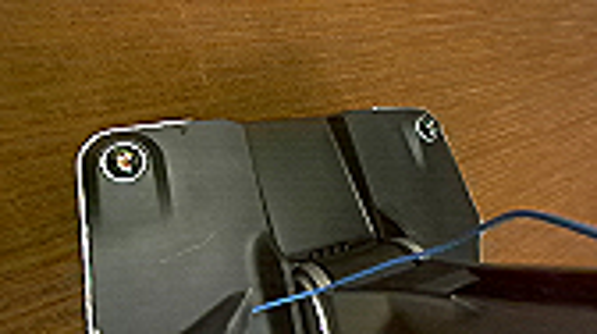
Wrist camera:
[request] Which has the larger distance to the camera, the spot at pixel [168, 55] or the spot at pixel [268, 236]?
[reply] The spot at pixel [168, 55].
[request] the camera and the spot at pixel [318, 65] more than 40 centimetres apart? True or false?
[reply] True.
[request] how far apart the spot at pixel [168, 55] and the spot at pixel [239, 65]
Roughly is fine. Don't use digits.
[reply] Fifteen centimetres.
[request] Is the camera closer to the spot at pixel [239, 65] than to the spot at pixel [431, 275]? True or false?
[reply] False.
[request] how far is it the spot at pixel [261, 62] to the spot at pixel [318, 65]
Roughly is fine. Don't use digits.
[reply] Thirteen centimetres.
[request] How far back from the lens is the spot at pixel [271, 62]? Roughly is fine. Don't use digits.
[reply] Seventy-one centimetres.
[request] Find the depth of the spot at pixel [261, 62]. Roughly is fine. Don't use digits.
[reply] Seventy-one centimetres.
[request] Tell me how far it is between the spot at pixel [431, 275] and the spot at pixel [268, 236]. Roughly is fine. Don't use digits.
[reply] Twenty-one centimetres.
